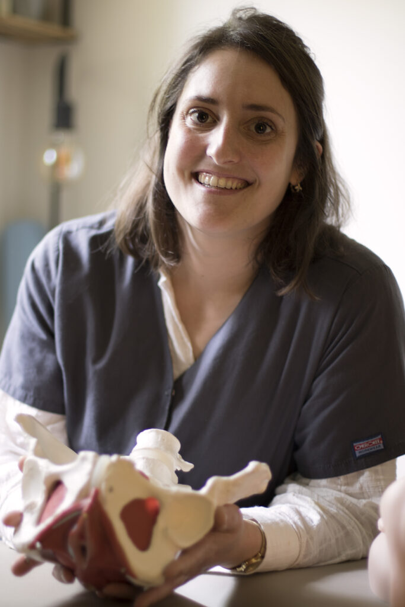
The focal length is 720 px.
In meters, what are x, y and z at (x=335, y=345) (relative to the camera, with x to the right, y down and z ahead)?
(0.21, 0.07, 1.16)

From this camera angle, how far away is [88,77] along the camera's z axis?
245 cm

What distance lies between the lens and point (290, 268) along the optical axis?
125cm

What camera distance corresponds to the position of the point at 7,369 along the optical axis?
126 cm

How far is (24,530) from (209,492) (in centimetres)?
19

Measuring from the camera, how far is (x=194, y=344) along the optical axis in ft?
4.14

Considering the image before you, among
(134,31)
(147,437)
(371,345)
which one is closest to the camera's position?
(147,437)

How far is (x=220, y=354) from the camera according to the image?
3.95 feet

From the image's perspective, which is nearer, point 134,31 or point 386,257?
point 386,257

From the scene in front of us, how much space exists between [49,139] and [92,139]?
17 centimetres

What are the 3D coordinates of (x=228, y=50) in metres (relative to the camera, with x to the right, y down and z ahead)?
(0.04, -0.41, 1.17)

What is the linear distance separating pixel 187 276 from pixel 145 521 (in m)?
0.67

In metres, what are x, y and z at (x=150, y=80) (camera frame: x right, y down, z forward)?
(-0.16, -0.70, 2.27)

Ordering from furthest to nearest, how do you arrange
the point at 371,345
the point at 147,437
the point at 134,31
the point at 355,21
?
the point at 134,31, the point at 355,21, the point at 371,345, the point at 147,437

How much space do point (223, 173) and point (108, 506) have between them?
63 cm

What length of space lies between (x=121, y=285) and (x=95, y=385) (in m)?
0.19

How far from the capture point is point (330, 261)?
1.25m

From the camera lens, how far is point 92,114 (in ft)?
8.07

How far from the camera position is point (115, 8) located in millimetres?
2352

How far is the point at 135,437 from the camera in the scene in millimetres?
1210

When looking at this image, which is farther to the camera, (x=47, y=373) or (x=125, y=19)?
(x=125, y=19)

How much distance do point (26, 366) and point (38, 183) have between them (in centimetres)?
149

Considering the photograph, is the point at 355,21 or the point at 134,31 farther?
the point at 134,31
